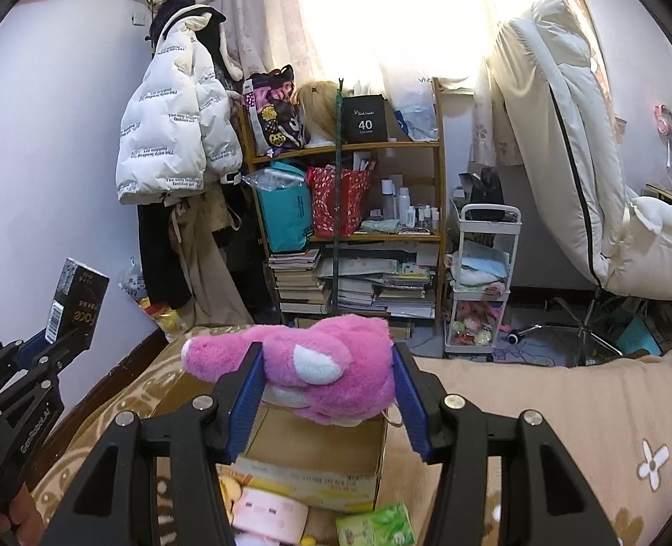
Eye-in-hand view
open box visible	True.
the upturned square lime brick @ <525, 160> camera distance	Upturned square lime brick not visible.
